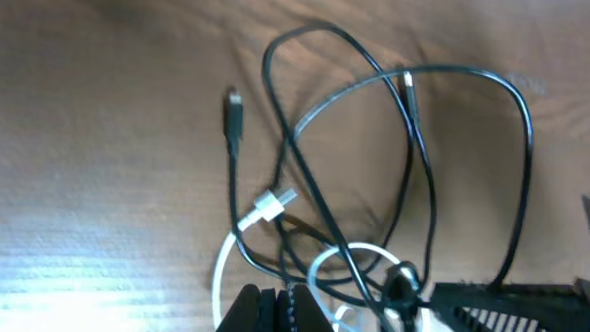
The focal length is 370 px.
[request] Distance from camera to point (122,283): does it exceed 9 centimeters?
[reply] yes
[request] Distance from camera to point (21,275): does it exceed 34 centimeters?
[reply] no
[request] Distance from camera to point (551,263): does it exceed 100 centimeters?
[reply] no
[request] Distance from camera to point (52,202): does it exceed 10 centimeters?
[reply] yes
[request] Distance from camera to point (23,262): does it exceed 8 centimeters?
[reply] yes
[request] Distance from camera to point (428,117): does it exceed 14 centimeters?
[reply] yes
